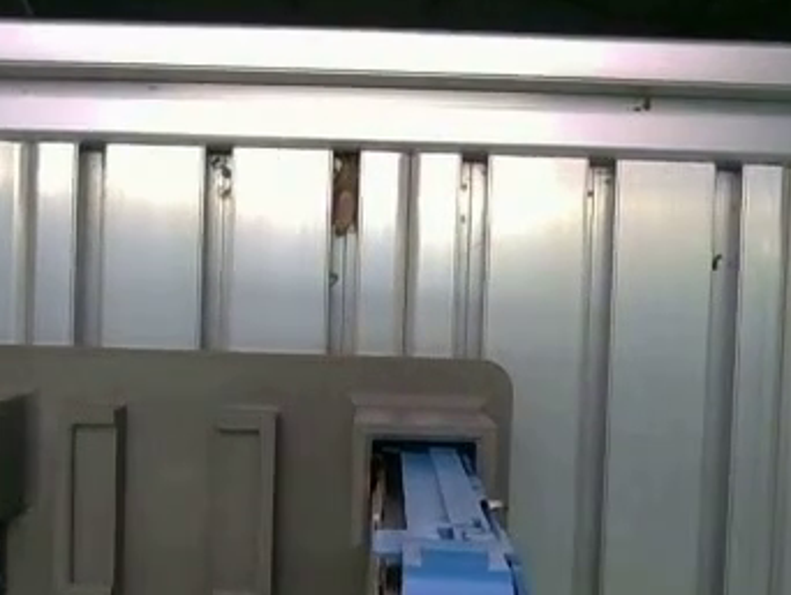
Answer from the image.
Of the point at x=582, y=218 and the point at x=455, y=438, the point at x=582, y=218 is lower.
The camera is 288 mm above the table.
